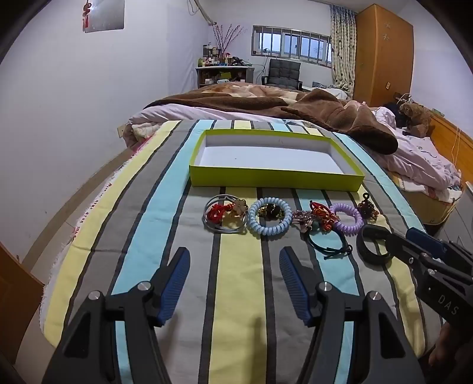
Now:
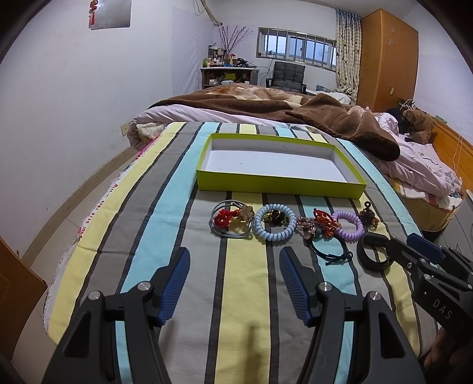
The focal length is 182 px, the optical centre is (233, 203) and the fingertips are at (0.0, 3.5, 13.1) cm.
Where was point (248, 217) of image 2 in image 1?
[242, 211]
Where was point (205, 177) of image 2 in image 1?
[199, 172]
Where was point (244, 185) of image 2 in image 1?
[238, 180]
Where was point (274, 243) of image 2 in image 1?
[270, 237]
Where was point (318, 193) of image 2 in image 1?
[314, 185]
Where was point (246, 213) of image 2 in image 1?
[239, 207]
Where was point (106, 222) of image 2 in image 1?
[100, 221]
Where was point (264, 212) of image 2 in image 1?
[259, 206]
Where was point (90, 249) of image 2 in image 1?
[83, 248]
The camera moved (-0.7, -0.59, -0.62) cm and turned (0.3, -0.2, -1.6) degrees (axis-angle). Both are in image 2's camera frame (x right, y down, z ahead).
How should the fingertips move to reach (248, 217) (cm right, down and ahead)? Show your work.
Same point in image 1: (242, 211)
Lens distortion: small
Without the rotation = (242, 211) rotated by (-0.3, 0.2, 1.6) degrees = (242, 212)
Disparity in x = 242 - 248 = -6 px, too small to triangulate
Estimated depth ~ 20.8 cm
Right of the camera = (x - centre x) * depth / focal length = (248 - 233) * 20.8 / 182 = 1.7 cm
Down from the camera = (y - centre y) * depth / focal length = (217 - 203) * 20.8 / 182 = 1.6 cm
Offset = (right, down, depth) - fingertips = (1.7, 1.6, 20.8) - (0.0, 3.5, 13.1) = (1.7, -1.9, 7.7) cm
Between the fingers? no
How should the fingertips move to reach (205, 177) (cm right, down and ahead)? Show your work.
Same point in image 1: (199, 172)
Lens distortion: small
Without the rotation = (199, 172) rotated by (-0.3, 0.2, 1.6) degrees = (201, 172)
Disparity in y = 172 - 177 = -5 px, too small to triangulate
Estimated depth ~ 25.0 cm
Right of the camera = (x - centre x) * depth / focal length = (205 - 233) * 25.0 / 182 = -3.8 cm
Down from the camera = (y - centre y) * depth / focal length = (177 - 203) * 25.0 / 182 = -3.6 cm
Offset = (right, down, depth) - fingertips = (-3.8, -3.6, 25.0) - (0.0, 3.5, 13.1) = (-3.8, -7.1, 11.9) cm
Between the fingers? no
